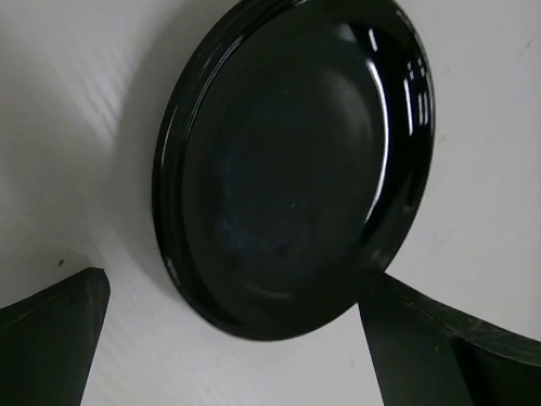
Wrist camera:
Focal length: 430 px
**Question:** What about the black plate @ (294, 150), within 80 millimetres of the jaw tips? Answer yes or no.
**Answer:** yes

